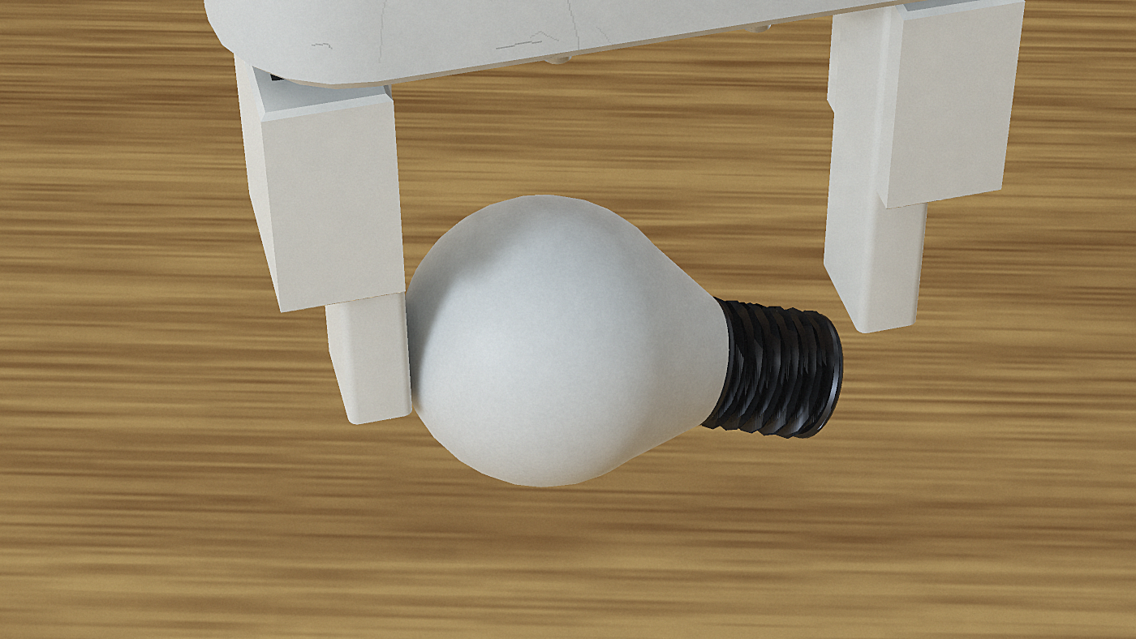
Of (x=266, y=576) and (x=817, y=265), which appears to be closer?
(x=266, y=576)

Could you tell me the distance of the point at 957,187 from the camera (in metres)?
0.485

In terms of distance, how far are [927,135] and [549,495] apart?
0.185 metres

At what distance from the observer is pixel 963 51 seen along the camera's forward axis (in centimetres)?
46.4

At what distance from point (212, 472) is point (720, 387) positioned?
6.79 inches

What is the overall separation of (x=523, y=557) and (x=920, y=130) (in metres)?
0.177

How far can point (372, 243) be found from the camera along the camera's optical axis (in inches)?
18.08

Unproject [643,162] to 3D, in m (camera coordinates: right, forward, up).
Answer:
(0.021, 0.768, 0.045)

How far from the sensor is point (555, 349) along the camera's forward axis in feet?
1.575

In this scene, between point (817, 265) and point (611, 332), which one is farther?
point (817, 265)

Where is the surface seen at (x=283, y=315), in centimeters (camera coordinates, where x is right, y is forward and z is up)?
(-7.4, 69.7, 0.1)

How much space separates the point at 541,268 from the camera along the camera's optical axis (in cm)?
48.3

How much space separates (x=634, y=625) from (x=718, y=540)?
0.037 meters

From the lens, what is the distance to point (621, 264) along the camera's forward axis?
0.488 meters

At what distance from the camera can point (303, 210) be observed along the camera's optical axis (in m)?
0.451

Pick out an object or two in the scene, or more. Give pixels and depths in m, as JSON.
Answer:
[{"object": "bulb", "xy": [595, 347], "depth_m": 0.481}]

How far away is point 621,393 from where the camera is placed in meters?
0.486

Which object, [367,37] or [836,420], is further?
[836,420]
